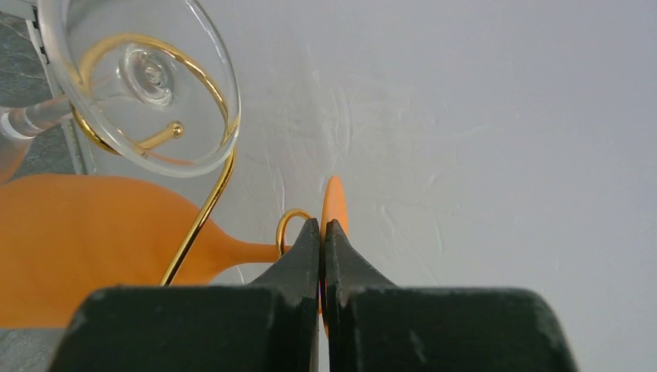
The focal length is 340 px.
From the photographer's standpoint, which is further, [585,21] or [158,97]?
[158,97]

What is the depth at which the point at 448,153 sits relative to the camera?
0.27 meters

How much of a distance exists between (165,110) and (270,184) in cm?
12.4

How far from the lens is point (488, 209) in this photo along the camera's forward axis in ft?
0.86

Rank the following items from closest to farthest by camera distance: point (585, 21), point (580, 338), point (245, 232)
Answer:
1. point (585, 21)
2. point (580, 338)
3. point (245, 232)

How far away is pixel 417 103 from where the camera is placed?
273mm

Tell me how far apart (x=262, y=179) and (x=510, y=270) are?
0.24m

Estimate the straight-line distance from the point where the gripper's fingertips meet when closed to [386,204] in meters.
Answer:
0.16

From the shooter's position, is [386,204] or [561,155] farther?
[386,204]

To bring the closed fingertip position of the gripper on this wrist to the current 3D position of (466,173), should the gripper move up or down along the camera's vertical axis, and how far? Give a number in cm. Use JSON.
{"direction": "up", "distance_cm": 2.8}

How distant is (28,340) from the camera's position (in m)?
0.33

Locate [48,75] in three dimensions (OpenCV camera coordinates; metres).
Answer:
(-0.316, -0.127, 0.376)

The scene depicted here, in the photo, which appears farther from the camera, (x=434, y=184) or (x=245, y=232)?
(x=245, y=232)

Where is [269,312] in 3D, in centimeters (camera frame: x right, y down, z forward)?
(-0.6, 1.2, 3.3)

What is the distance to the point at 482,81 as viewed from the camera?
25.2 cm

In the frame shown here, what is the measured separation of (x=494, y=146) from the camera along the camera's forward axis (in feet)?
0.84

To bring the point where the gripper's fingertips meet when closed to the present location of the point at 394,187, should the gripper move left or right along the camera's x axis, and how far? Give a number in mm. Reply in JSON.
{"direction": "right", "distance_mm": 60}

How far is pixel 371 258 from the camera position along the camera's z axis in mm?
310

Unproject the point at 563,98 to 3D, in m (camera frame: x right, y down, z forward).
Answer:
(0.167, -0.062, 0.233)

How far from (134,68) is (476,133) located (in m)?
0.31

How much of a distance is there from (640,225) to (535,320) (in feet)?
0.90

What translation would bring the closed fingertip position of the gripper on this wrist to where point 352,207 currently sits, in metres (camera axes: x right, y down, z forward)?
(0.025, 0.002, 0.159)

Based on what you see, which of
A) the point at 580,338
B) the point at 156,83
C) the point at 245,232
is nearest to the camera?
the point at 580,338

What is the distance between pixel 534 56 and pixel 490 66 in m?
0.03

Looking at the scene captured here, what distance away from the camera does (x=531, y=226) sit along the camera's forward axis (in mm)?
252

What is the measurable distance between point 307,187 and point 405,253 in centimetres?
11.0

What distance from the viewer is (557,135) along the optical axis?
0.24 meters
